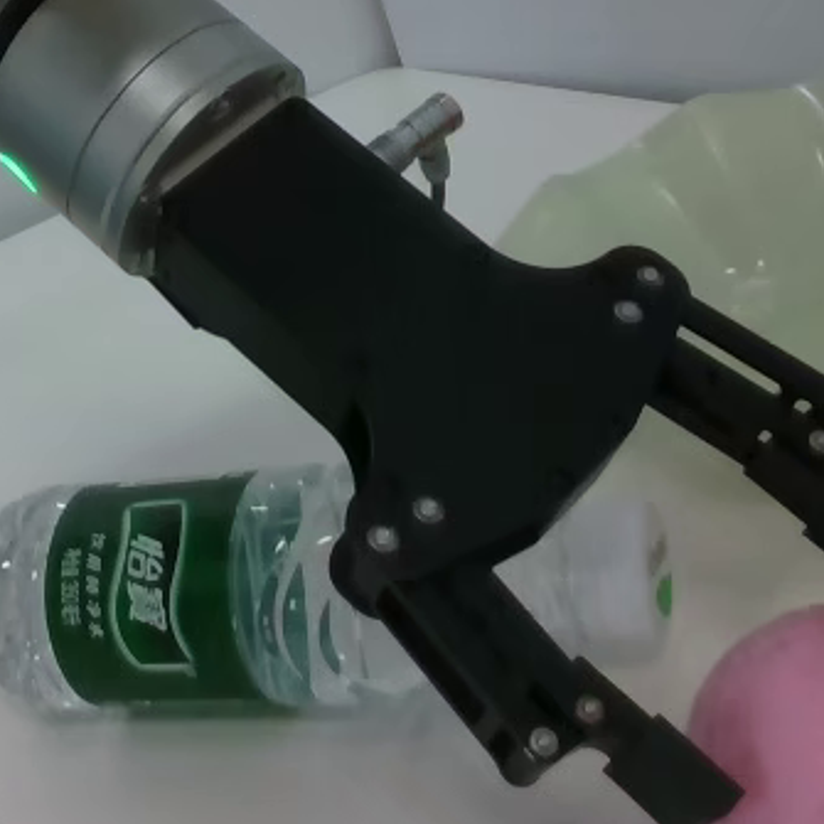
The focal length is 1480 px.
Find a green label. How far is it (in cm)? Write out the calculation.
Location: (138, 554)
Edges: (142, 485), (159, 705)
Size in pixels = √((159 − 142)² + (705 − 485)²) = 221 px
True size ≈ 5.6 cm
Distance from the camera = focal length × true size / size in pixels = 1480 × 5.6 / 221 = 37.5 cm
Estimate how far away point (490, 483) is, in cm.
24.5
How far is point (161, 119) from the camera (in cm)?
28.6
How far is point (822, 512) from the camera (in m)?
0.276
